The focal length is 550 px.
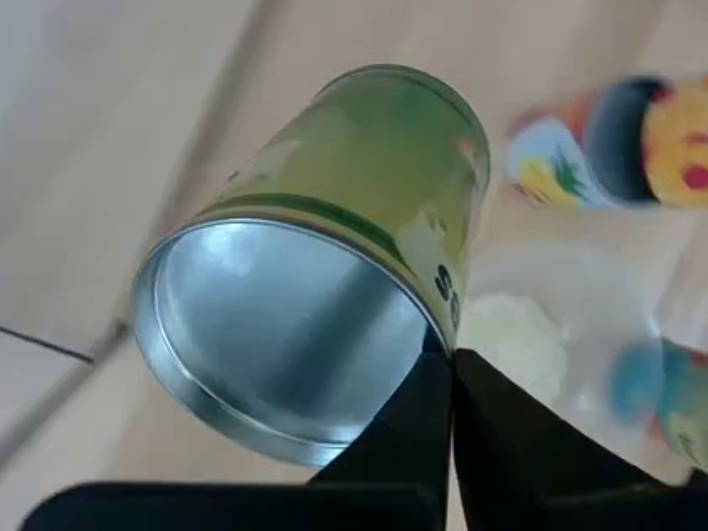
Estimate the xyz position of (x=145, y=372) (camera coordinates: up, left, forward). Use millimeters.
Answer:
(-57, 110, 297)

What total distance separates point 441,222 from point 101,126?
188 millimetres

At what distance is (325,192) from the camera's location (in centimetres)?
9.9

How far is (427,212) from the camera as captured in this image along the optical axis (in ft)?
0.358

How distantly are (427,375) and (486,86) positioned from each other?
0.267 metres

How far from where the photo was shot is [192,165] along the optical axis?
292 millimetres

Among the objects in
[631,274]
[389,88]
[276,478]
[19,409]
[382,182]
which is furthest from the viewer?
[631,274]

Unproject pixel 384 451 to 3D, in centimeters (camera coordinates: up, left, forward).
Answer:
(-2.2, -0.4, 6.5)

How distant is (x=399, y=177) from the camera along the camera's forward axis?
11.2 cm

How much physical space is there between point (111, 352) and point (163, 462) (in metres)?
0.068

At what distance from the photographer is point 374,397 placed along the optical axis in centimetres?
12.1

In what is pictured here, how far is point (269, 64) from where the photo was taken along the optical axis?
0.295 m

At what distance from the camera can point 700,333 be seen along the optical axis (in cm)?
36.8

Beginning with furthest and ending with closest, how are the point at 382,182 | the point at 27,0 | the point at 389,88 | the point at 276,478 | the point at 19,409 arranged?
the point at 276,478 > the point at 19,409 > the point at 27,0 > the point at 389,88 > the point at 382,182

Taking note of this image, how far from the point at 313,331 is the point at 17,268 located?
0.582ft

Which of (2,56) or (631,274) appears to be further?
(631,274)

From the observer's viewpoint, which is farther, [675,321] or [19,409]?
[675,321]

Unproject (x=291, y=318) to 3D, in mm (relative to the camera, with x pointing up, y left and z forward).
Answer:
(-12, 13, 121)

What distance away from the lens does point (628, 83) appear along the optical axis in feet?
0.806

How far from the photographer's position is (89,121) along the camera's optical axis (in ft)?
0.791

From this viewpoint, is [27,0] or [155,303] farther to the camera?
[27,0]

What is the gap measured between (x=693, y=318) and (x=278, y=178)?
0.369m

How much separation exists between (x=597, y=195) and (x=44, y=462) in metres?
0.313
